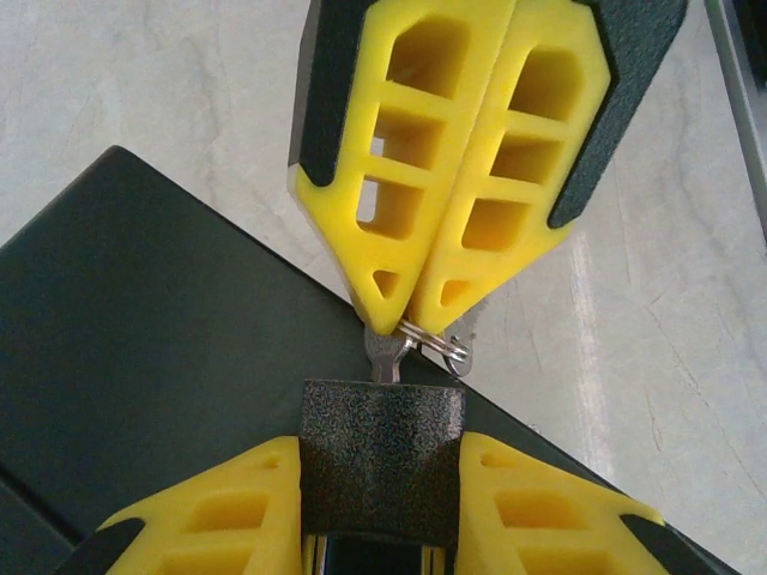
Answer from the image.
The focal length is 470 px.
Q: Vertical misalignment, gripper frame, to the black box seen at column 144, row 337: how much and which way? (Unit: centimetres)
A: up by 1.7 cm
Q: Side offset from my fingertips to the black box seen at column 144, row 337? (Unit: centimetres)
A: left by 5.2 cm
Q: What planar nudge makes the fingers point straight at the small silvery key seen at column 384, row 352? (Unit: centimetres)
A: right by 0.1 cm / up by 1.9 cm
Q: Estimate the sideways and vertical offset of the dark grey padlock seen at column 381, row 460 from the gripper's line of sight. (Unit: centimetres)
A: right by 0.0 cm / up by 0.8 cm
